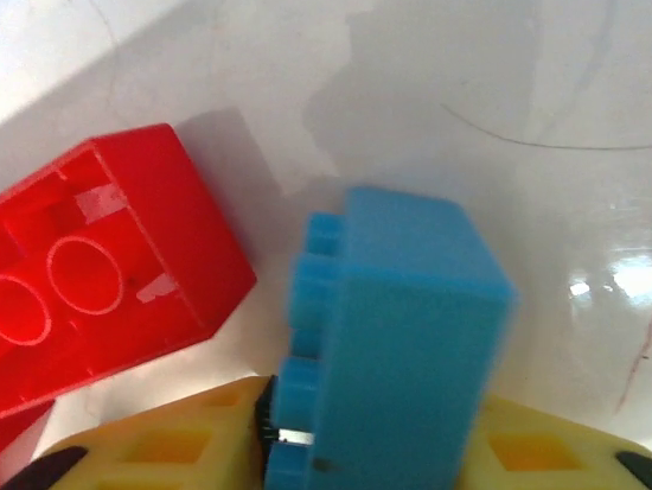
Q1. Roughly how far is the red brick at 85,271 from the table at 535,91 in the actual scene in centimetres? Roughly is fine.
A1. About 7 cm.

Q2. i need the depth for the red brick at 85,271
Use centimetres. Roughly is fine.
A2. About 7 cm.

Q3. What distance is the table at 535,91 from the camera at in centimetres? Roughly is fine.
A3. About 7 cm.

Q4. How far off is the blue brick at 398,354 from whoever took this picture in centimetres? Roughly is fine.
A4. About 5 cm.

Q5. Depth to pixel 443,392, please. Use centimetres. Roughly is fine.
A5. About 5 cm.

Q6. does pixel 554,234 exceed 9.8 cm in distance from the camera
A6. No.

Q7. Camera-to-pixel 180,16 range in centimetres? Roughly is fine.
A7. About 8 cm.

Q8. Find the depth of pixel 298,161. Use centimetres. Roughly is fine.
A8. About 8 cm.

